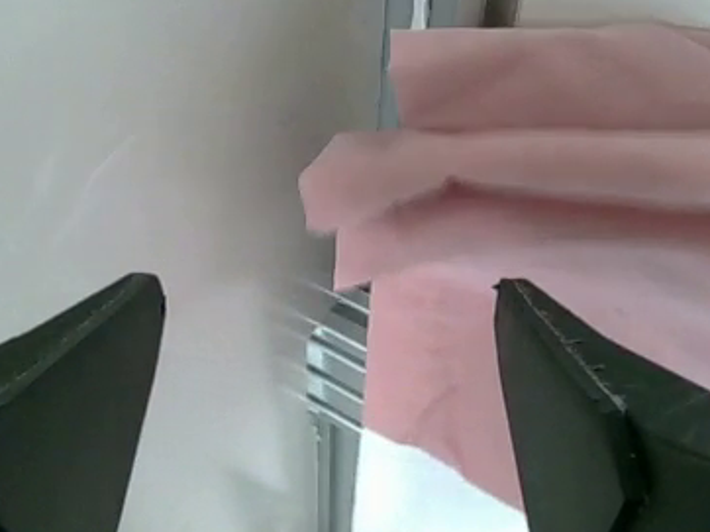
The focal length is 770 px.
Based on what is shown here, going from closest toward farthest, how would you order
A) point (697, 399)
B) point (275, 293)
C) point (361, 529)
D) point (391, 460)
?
point (697, 399) < point (275, 293) < point (391, 460) < point (361, 529)

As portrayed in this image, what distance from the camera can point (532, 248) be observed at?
0.21 m

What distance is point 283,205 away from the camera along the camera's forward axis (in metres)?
0.29

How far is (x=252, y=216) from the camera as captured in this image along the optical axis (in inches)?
10.68

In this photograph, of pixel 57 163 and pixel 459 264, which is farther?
pixel 459 264

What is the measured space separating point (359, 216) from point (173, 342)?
0.313 ft

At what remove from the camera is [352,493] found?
1.608 ft

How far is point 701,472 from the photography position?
62 millimetres

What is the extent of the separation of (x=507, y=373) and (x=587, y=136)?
0.252 feet

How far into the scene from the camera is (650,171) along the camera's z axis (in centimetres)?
18.5

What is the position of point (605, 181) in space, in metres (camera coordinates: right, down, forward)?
(0.061, -0.021, 0.188)

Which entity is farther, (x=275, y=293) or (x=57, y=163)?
(x=275, y=293)

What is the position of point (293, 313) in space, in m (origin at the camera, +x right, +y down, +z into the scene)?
(-0.028, 0.021, 0.347)

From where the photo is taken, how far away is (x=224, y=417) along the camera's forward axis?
0.33 m

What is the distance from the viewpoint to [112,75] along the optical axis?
6.90 inches

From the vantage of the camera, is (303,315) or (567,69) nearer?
(567,69)

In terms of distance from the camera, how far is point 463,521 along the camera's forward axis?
0.42 meters

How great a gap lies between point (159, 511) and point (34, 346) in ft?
0.76

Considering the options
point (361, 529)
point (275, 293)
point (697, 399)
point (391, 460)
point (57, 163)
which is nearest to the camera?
point (697, 399)

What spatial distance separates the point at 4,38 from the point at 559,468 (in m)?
0.12

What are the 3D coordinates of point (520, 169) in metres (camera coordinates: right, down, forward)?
(0.042, -0.024, 0.192)

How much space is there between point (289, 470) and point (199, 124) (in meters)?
0.28

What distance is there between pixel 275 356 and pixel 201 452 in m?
0.05
